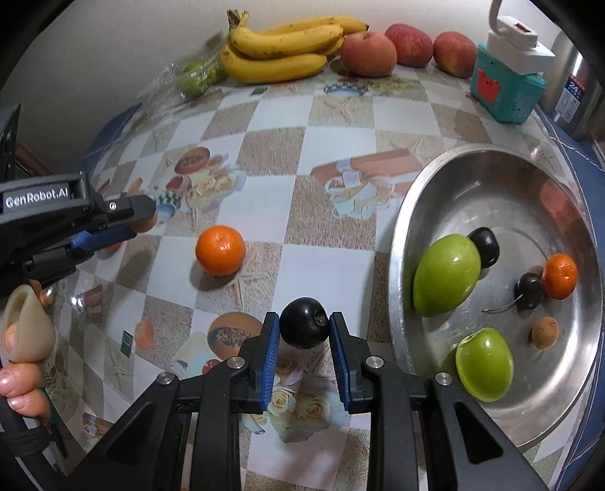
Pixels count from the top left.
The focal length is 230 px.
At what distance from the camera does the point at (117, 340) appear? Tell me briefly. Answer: 17.9 cm or so.
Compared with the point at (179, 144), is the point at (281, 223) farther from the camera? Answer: Nope
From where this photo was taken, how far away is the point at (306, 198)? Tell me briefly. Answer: Roughly 17.7 cm.
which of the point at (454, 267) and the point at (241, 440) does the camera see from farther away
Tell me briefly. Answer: The point at (241, 440) lies farther out.
